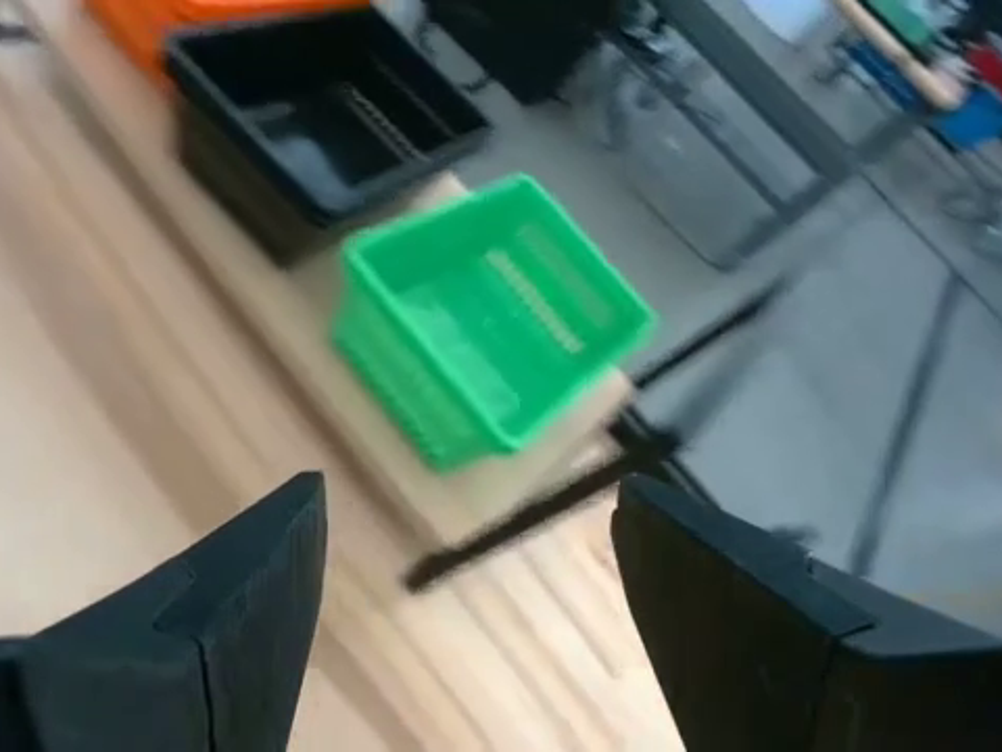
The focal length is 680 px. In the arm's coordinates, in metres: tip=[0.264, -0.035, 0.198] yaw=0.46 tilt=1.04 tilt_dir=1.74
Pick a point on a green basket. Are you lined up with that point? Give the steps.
Green basket: at (491, 314)
Going straight down, the gripper lands at: (200, 710)
Error right in the image ≈ 0.124 m
Error up in the image ≈ 0.222 m
Image right, in the arm's axes = (cos(yaw), sin(yaw)) = (cos(0.46), sin(0.46)) = (0.896, 0.444)
Image up, in the arm's axes = (-sin(yaw), cos(yaw)) = (-0.444, 0.896)
Move = error right · image right + error up · image up = 0.124 · (0.896, 0.444) + 0.222 · (-0.444, 0.896) = (0.013, 0.254) m
New position = tip + move = (0.264, -0.035) + (0.013, 0.254) = (0.277, 0.219) m
Distance to move = √(0.013² + 0.254²) = 0.254 m
Lined up (within 0.02 m)? 0.254 ≥ 0.02, so no
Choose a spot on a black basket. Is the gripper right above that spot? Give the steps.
Black basket: at (324, 115)
Going straight down, the gripper lands at: (200, 710)
Error right in the image ≈ 0.003 m
Error up in the image ≈ 0.321 m
Image right, in the arm's axes = (cos(yaw), sin(yaw)) = (cos(0.46), sin(0.46)) = (0.896, 0.444)
Image up, in the arm's axes = (-sin(yaw), cos(yaw)) = (-0.444, 0.896)
Move = error right · image right + error up · image up = 0.003 · (0.896, 0.444) + 0.321 · (-0.444, 0.896) = (-0.140, 0.289) m
New position = tip + move = (0.264, -0.035) + (-0.140, 0.289) = (0.124, 0.254) m
Distance to move = √((-0.140)² + 0.289²) = 0.321 m
Lined up (within 0.02 m)? 0.321 ≥ 0.02, so no
